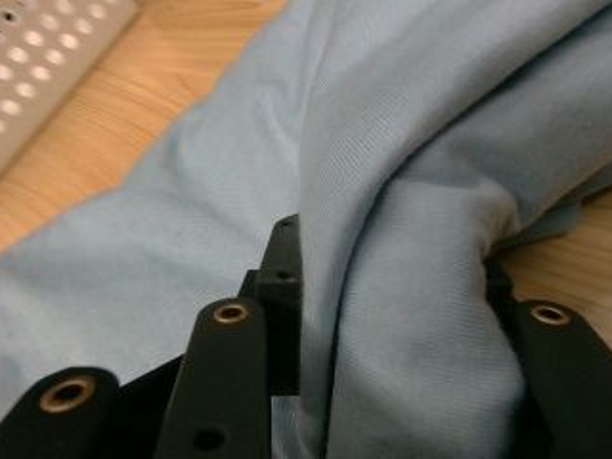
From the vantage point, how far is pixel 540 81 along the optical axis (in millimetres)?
74

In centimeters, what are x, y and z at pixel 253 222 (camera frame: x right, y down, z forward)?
(-1.9, -0.2, 15.3)

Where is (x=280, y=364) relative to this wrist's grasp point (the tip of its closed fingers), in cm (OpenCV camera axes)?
(-1.8, 1.9, -3.2)

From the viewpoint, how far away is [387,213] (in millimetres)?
74

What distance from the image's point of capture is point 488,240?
0.07 metres

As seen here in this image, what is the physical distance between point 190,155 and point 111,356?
9.1 centimetres

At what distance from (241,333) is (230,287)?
0.07 metres

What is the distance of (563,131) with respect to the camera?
0.07 metres

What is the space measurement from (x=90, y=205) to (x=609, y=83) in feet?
0.69

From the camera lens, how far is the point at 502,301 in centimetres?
7.7

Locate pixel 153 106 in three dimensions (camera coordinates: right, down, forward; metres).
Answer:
(-0.085, -0.070, 0.237)

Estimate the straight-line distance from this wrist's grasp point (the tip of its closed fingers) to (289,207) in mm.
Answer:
38

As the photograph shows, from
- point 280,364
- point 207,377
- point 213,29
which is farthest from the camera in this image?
point 213,29

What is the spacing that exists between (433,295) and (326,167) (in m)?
0.03

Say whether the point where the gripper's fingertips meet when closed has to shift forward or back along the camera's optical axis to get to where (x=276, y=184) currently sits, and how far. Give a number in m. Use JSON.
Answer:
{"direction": "forward", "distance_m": 0.042}

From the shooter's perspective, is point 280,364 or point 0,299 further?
point 0,299

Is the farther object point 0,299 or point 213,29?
point 213,29

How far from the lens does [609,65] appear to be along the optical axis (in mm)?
70

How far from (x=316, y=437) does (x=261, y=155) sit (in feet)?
0.38

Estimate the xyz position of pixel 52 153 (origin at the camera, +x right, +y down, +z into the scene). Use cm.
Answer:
(-15.9, -4.8, 26.6)

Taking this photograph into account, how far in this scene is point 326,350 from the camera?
0.245 feet

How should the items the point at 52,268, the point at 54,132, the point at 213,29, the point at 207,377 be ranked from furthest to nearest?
the point at 54,132 > the point at 213,29 > the point at 52,268 > the point at 207,377

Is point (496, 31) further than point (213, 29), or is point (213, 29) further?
point (213, 29)

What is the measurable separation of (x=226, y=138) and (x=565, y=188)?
13.8cm

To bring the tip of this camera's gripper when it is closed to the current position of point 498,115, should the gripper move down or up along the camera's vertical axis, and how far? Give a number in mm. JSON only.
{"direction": "up", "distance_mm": 27}

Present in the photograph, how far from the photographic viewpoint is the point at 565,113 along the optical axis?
2.85 inches

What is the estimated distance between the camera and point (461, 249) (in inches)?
2.69
